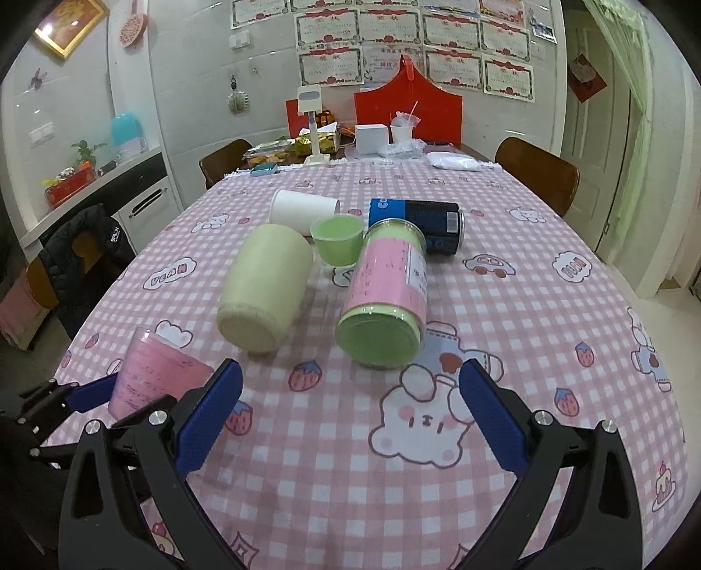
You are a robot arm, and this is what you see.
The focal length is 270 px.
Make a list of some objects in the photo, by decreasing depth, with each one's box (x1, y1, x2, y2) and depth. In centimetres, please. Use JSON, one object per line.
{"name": "red bag", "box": [354, 55, 462, 147], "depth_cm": 82.8}
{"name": "white box", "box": [355, 124, 389, 155], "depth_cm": 74.2}
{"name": "brown chair", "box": [199, 139, 251, 189], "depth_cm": 74.1}
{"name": "white paper cup", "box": [391, 125, 414, 144], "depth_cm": 73.9}
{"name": "white plastic bag", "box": [378, 139, 426, 159], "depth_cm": 66.8}
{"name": "white plastic bag", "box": [426, 152, 502, 171], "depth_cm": 61.4}
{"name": "brown chair", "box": [495, 137, 580, 217], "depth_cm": 55.6}
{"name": "white paper cup", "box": [269, 190, 340, 236], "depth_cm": 34.7}
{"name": "small green cup", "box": [310, 214, 365, 267], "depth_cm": 29.2}
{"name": "blue and black can", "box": [368, 198, 464, 255], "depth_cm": 28.9}
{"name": "green jar with pink label", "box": [336, 219, 427, 369], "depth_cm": 18.1}

